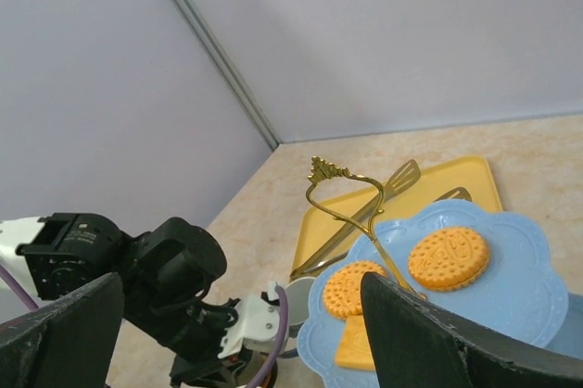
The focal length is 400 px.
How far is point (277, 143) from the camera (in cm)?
111.0
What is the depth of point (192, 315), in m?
0.41
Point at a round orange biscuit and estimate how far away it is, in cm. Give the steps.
Location: (449, 255)
Endpoints: (410, 271), (487, 246)
Size in pixels = sqrt((487 - 410)^2 + (271 - 246)^2) = 81 px
True size ≈ 4.6 cm
Distance from the camera = focal length * true size / size in pixels = 400 * 4.6 / 81 = 22.7 cm
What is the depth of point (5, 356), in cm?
7.4
